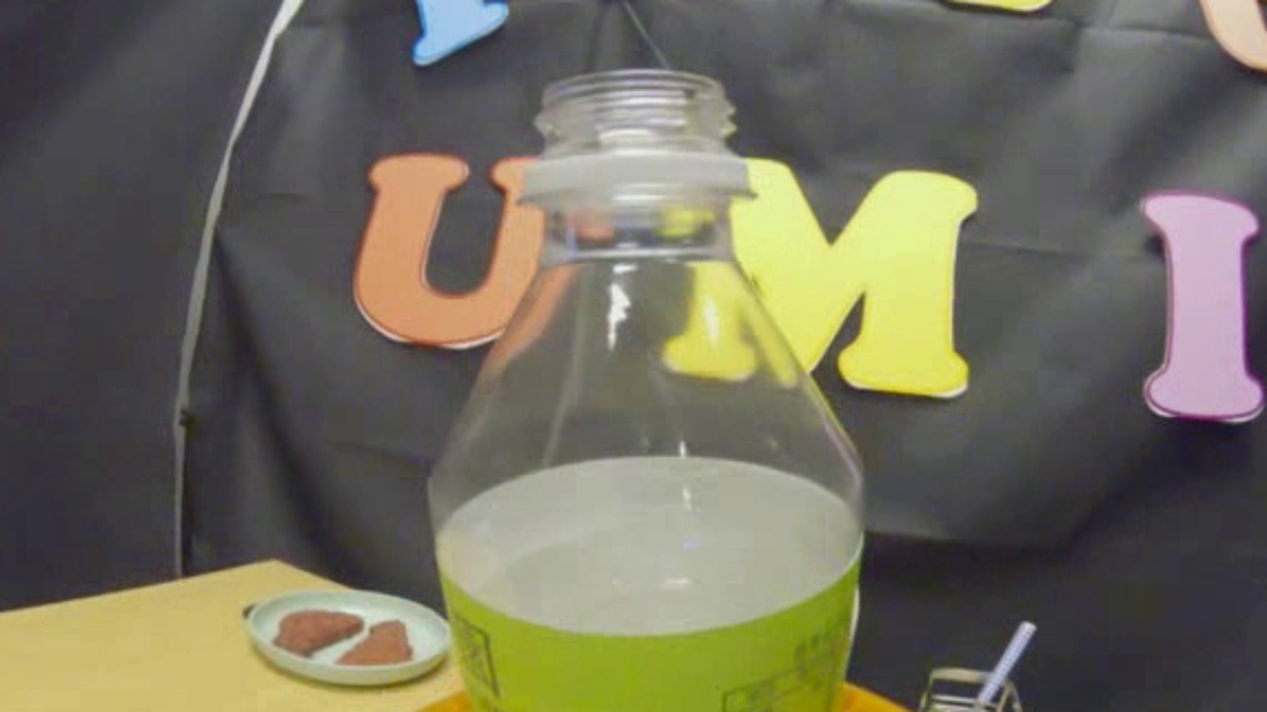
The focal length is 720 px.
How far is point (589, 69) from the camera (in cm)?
87.5
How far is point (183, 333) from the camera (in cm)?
92.6
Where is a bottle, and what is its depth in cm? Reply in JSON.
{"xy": [642, 473], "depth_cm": 8.7}
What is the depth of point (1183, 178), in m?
0.641
